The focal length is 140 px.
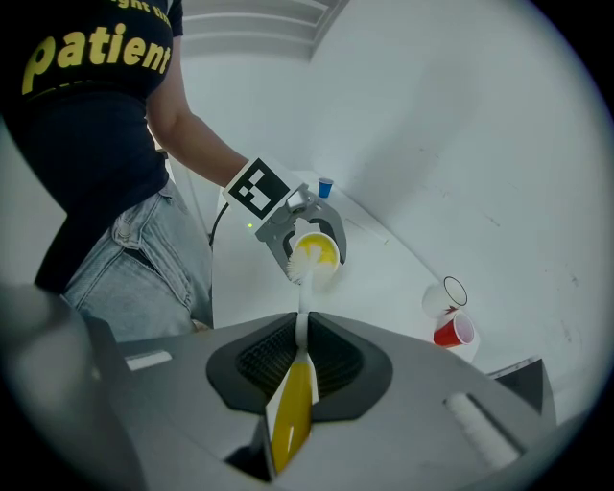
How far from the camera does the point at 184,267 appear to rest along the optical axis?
187 millimetres

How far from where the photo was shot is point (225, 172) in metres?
0.225

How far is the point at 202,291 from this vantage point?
241 mm

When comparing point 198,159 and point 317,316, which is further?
point 198,159

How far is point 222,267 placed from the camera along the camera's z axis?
1.070 ft

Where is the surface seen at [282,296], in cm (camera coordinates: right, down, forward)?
(-5.2, 11.8, 29.8)

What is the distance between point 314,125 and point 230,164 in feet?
3.084

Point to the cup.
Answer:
[317, 252]

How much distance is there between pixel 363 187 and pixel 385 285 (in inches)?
18.11

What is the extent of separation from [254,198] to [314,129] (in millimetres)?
1023

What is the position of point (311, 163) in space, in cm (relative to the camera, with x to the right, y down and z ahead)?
(3.3, -58.9, 100.5)

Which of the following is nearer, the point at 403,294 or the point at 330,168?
the point at 403,294

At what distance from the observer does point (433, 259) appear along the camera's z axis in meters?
0.386

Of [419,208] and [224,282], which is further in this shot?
[419,208]

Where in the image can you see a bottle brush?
(295, 398)

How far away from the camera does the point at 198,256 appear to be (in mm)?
237

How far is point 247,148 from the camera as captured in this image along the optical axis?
0.929m

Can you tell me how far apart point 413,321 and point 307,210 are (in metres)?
0.350

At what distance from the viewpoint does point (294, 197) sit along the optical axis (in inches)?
7.09
